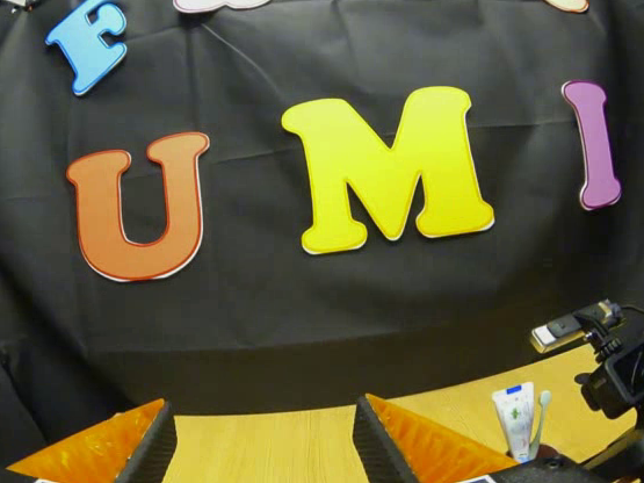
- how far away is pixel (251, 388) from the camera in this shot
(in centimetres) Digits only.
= 65.8
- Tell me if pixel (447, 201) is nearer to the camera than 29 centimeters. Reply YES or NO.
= NO
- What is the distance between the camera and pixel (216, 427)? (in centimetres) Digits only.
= 60.4
